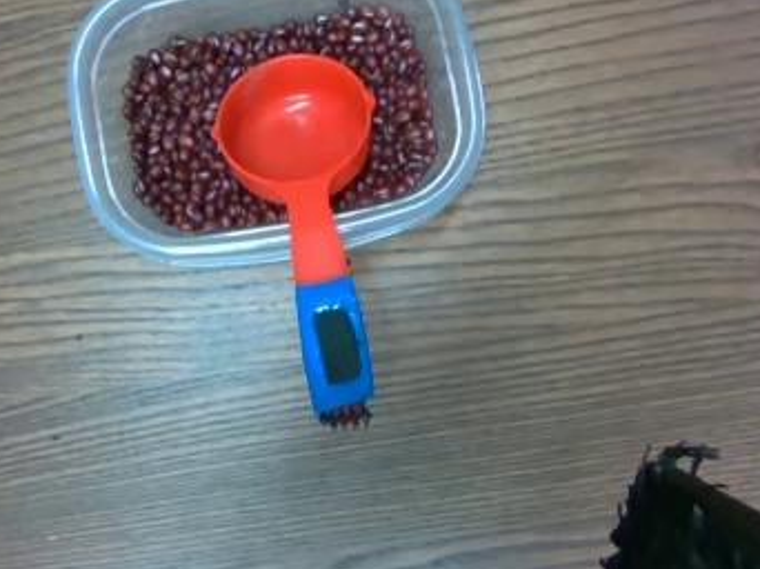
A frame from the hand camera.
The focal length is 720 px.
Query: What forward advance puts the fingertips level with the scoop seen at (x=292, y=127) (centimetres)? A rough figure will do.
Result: 23 centimetres more.
